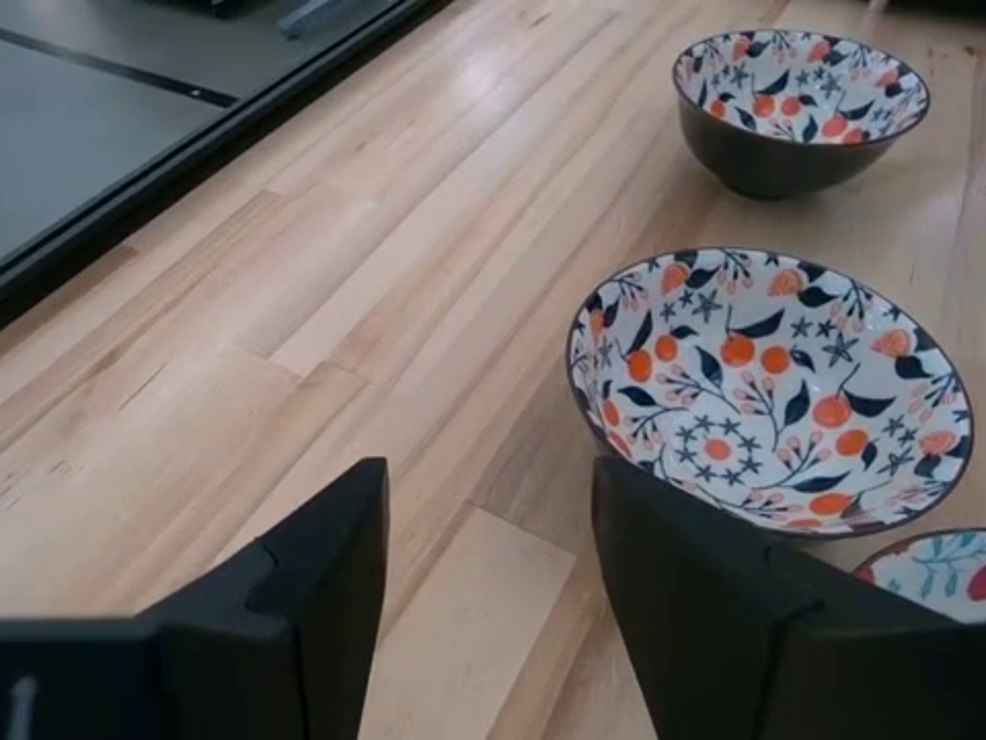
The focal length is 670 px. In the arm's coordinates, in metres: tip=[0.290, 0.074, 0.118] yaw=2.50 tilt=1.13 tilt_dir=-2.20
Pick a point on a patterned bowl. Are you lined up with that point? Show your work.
Patterned bowl: pixel (802, 101)
Where the gripper would land, going straight down: (483, 733)
Offset right in the image ≈ 0.197 m
Offset up in the image ≈ 0.312 m
Image right, in the arm's axes = (cos(yaw), sin(yaw)) = (cos(2.50), sin(2.50)) = (-0.801, 0.598)
Image up, in the arm's axes = (-sin(yaw), cos(yaw)) = (-0.598, -0.801)
Move = offset right × image right + offset up × image up = 0.197 × (-0.801, 0.598) + 0.312 × (-0.598, -0.801) = (-0.344, -0.132) m
Goal = tip + move = (0.290, 0.074) + (-0.344, -0.132) = (-0.054, -0.058) m
Distance to move = √((-0.344)² + (-0.132)²) = 0.368 m
Lined up (within 0.02 m)? 0.368 ≥ 0.02, so no
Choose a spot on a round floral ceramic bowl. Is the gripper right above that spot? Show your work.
Round floral ceramic bowl: pixel (765, 383)
Where the gripper would land, going straight down: (483, 733)
Offset right in the image ≈ 0.115 m
Offset up in the image ≈ 0.116 m
Image right, in the arm's axes = (cos(yaw), sin(yaw)) = (cos(2.50), sin(2.50)) = (-0.801, 0.598)
Image up, in the arm's axes = (-sin(yaw), cos(yaw)) = (-0.598, -0.801)
Move = offset right × image right + offset up × image up = 0.115 × (-0.801, 0.598) + 0.116 × (-0.598, -0.801) = (-0.161, -0.024) m
Goal = tip + move = (0.290, 0.074) + (-0.161, -0.024) = (0.129, 0.050) m
Distance to move = √((-0.161)² + (-0.024)²) = 0.163 m
Lined up (within 0.02 m)? 0.163 ≥ 0.02, so no
